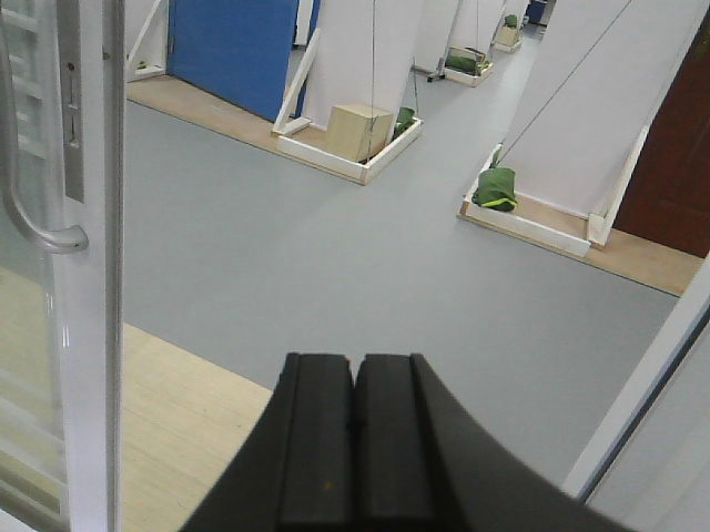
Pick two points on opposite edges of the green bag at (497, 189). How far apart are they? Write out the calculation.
Physical span ≈ 18.2 cm
Edge pixels: (477, 189), (513, 189)
Span in pixels = 513 - 477 = 36 px
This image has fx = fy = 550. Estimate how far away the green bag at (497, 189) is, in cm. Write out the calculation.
Distance from the camera = focal length * physical span / span in pixels = 550 * 18.2 / 36 = 278.1 cm
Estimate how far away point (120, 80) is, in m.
0.547
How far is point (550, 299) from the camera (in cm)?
230.3
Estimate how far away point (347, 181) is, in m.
2.900
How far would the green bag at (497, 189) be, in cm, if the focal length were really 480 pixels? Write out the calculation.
Distance from the camera = focal length * physical span / span in pixels = 480 * 18.2 / 36 = 242.7 cm
